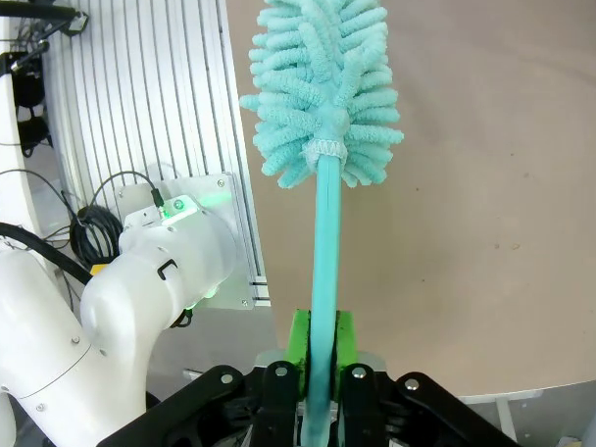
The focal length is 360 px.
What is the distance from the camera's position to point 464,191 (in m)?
0.322

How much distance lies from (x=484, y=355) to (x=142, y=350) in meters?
0.391

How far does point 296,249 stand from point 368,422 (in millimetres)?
318

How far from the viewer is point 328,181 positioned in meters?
0.142

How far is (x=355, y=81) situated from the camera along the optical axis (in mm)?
142

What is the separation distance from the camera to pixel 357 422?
8.8 centimetres

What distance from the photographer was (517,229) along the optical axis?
12.40 inches

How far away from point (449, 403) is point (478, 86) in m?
0.288

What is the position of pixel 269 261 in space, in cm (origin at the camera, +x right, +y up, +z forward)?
(-3.4, -4.5, 42.2)

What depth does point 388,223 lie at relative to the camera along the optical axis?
359 mm

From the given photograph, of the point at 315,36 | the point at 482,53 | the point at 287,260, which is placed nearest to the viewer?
the point at 315,36

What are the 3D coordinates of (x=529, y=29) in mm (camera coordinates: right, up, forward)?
(214, 179, 245)

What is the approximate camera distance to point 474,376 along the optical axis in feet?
1.268

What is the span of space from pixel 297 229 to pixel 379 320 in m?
0.143

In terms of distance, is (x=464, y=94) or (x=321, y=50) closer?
(x=321, y=50)

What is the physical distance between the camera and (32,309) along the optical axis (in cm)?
25.7

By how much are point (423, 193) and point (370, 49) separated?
0.219 m

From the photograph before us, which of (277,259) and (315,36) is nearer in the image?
(315,36)

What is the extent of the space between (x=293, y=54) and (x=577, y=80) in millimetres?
290

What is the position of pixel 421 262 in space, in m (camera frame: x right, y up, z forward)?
(0.130, -0.040, 0.362)

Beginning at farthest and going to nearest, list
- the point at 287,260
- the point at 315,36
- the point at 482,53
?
the point at 287,260, the point at 482,53, the point at 315,36

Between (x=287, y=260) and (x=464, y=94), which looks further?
(x=287, y=260)

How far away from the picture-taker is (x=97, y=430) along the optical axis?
0.265 m
